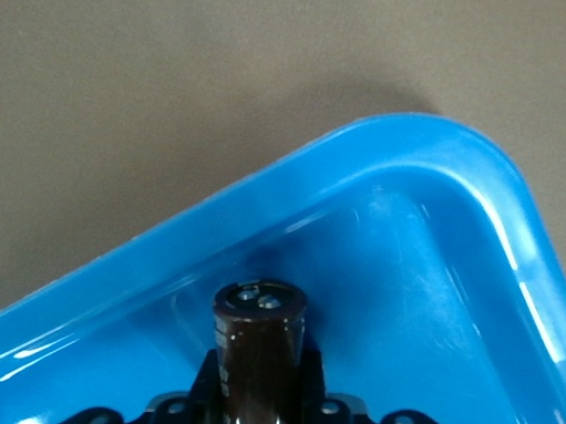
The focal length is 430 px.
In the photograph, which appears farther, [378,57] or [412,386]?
[412,386]

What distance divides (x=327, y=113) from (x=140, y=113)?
2.41 inches

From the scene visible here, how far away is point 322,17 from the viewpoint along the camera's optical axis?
130mm

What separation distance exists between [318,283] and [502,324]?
0.195ft

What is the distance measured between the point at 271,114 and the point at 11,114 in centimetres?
8.9

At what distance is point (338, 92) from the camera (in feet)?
0.443

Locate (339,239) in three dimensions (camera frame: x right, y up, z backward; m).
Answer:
(0.019, -0.009, -0.142)

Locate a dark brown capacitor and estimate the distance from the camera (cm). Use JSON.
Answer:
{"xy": [258, 384], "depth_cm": 12.6}

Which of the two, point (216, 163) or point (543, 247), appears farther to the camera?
point (216, 163)

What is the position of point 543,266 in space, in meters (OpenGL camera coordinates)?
(0.068, -0.014, -0.110)

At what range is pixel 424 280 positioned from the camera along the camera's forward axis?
14.3 centimetres

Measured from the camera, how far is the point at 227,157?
0.143 m

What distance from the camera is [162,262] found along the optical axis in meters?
0.118

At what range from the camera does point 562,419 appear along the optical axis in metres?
0.126

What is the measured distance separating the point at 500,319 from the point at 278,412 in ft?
0.244

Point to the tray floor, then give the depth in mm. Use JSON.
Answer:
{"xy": [419, 290], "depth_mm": 144}

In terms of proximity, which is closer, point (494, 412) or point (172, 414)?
point (172, 414)

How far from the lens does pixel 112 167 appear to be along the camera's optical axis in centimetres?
14.8

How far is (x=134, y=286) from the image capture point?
120mm
